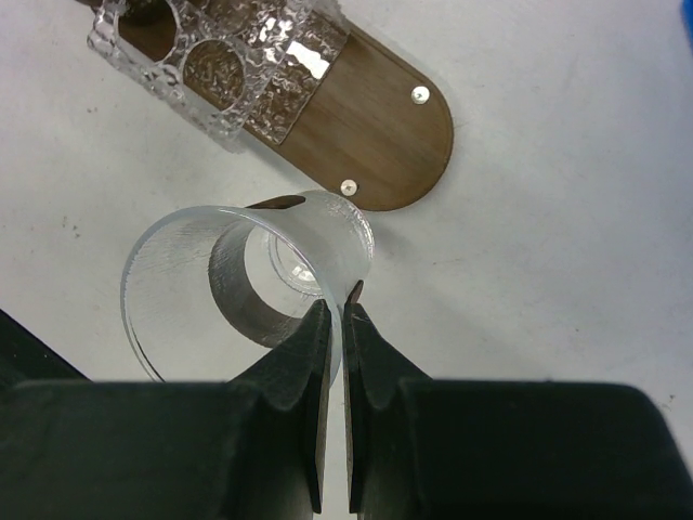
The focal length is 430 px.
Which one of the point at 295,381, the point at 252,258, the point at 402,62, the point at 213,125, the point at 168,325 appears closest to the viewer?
the point at 295,381

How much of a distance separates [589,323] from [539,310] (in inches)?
1.49

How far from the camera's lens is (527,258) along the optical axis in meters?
0.318

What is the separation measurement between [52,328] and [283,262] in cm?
31.6

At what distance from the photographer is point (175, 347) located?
167 mm

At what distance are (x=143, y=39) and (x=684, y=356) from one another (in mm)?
462

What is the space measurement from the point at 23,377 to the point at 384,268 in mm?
372

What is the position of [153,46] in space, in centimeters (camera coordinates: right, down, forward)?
(-13.9, -15.4, 30.6)

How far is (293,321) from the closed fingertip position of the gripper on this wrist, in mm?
65

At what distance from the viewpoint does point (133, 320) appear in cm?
15.3

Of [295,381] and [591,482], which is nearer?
[591,482]

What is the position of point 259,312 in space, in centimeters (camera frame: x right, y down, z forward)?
(-4.0, 2.6, 20.3)

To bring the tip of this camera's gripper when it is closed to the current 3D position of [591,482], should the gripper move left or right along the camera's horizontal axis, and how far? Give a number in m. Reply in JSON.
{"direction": "right", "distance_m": 0.020}

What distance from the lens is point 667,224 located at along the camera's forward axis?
0.299 m

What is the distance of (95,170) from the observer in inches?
14.21

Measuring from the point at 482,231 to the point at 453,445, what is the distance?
307mm

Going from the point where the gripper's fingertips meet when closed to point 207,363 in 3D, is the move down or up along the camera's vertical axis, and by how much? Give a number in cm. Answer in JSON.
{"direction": "down", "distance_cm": 2.4}

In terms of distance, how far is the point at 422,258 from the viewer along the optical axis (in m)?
0.331

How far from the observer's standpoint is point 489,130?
0.305 m

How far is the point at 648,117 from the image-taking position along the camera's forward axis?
0.288 meters

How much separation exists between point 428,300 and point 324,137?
0.148 meters

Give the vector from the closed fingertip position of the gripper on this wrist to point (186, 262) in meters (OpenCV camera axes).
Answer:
(-0.059, -0.017, 0.019)

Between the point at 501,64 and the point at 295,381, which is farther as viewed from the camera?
the point at 501,64

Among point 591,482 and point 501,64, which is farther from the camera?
point 501,64

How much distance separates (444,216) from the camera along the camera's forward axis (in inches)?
12.68

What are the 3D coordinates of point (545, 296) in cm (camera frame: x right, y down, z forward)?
(15.2, 2.9, 32.1)

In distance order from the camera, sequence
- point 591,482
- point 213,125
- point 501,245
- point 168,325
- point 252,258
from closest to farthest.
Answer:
point 591,482
point 168,325
point 252,258
point 213,125
point 501,245
